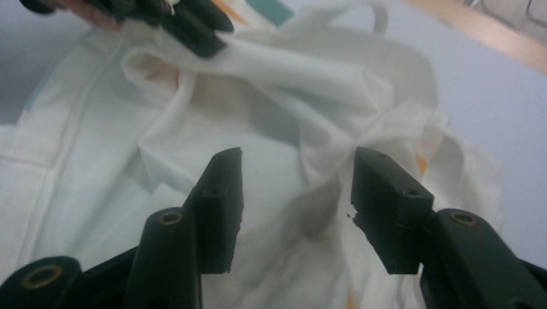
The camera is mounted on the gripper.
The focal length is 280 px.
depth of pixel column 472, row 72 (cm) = 32.7
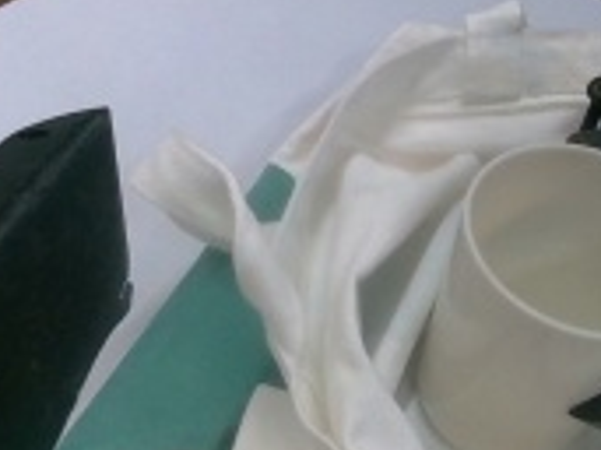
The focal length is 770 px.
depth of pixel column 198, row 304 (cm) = 28.7
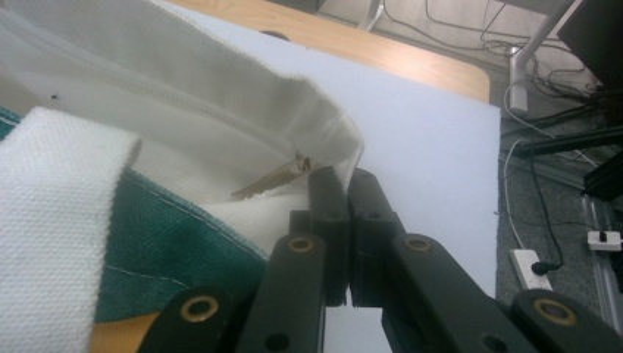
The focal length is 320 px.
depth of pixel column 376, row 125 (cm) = 27.3
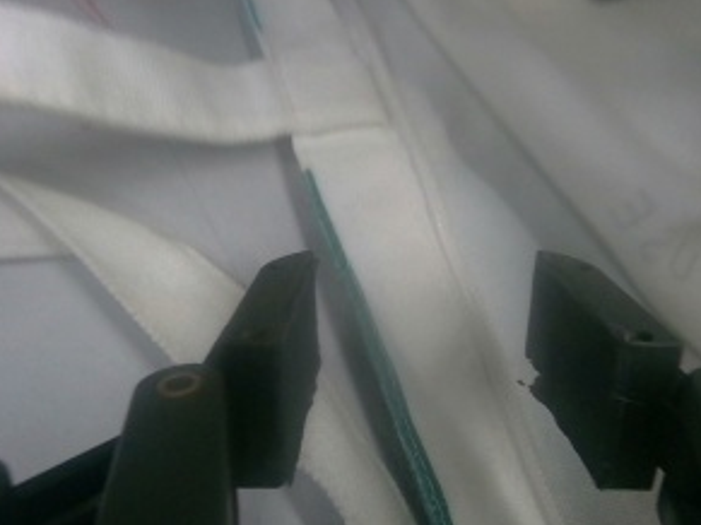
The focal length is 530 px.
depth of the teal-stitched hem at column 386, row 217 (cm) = 12.3
